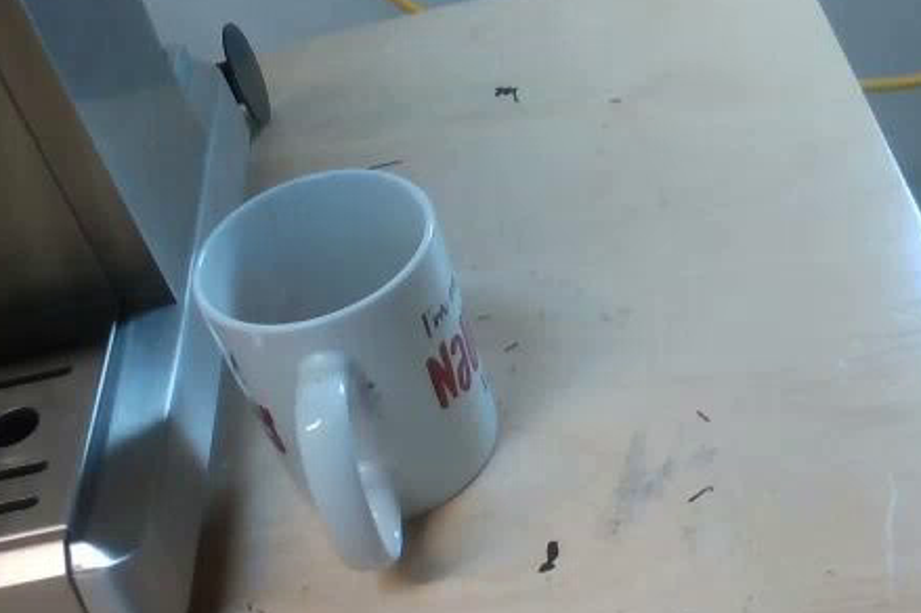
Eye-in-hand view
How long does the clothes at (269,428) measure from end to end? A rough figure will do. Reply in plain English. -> I'd need a view that shows the clothes, and this one doesn't.
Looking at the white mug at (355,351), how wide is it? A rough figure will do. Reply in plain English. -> My estimate is 8 cm.
